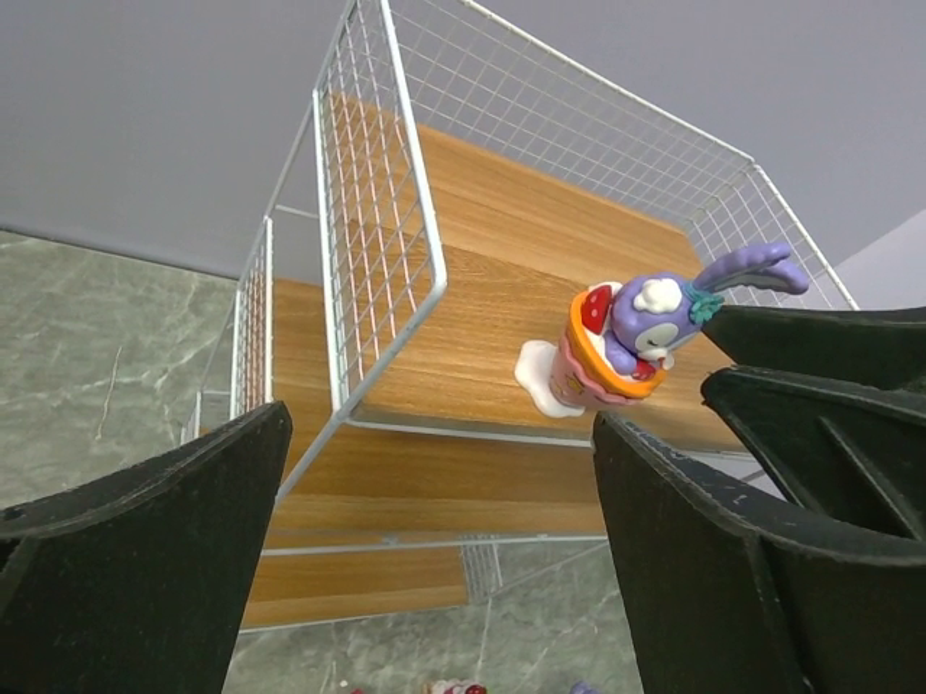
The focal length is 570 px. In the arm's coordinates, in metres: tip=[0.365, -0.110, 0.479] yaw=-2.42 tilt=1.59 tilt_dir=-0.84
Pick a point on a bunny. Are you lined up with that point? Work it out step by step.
Bunny: at (633, 337)
Where the gripper would land, going straight down: (158, 691)
Gap right in the picture ≈ 0.070 m
Gap up in the picture ≈ 0.053 m
Picture right, in the arm's axes = (cos(yaw), sin(yaw)) = (cos(-2.42), sin(-2.42)) = (-0.751, -0.661)
Picture up, in the arm's axes = (-sin(yaw), cos(yaw)) = (0.661, -0.751)
Move = gap right × picture right + gap up × picture up = 0.070 × (-0.751, -0.661) + 0.053 × (0.661, -0.751) = (-0.018, -0.086) m
New position = tip + move = (0.365, -0.110) + (-0.018, -0.086) = (0.347, -0.196) m
Distance to move = √((-0.018)² + (-0.086)²) = 0.088 m
Lined up (within 0.02 m)? 0.088 ≥ 0.02, so no
